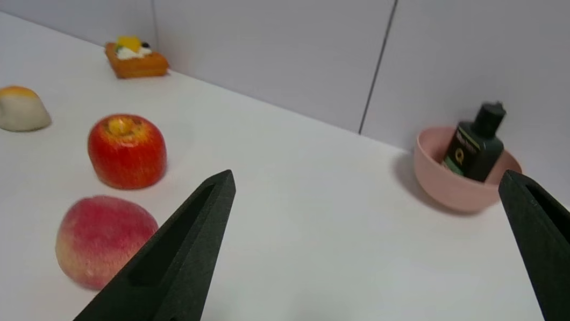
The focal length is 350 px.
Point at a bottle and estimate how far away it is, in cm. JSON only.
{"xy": [475, 148], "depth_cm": 43.7}
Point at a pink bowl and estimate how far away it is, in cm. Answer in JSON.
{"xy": [468, 195], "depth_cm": 43.3}
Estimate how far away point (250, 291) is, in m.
0.325
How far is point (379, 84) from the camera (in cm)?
54.4
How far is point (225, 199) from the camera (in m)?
0.110
